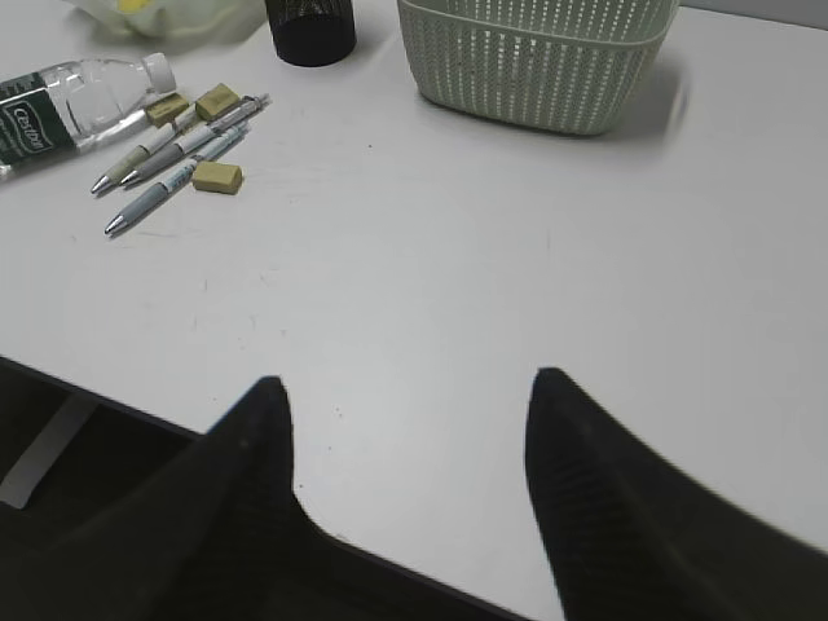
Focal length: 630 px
How far left or right, up or down, and forward or back must the fingertips move to reach the basket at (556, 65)? (Unit: cm) Answer in a sentence.
=> You'd move 11.2 cm to the right, 2.9 cm up and 38.1 cm forward.
Lateral shift needed to align the end effector with the eraser at (211, 177)? (Unit: cm) Tell me briefly.
=> 14.5 cm to the left.
So is the pen at (164, 188) left of the fingers, or right of them? Answer in a sentence.
=> The answer is left.
I need the approach-axis distance from the fingertips to the eraser at (211, 177). (Unit: cm) Tell me briefly.
=> 38.2 cm ahead.
How much farther forward along the approach axis is the pen at (164, 188) than the fingertips? (Unit: cm) Tell me briefly.
=> Approx. 38.0 cm.
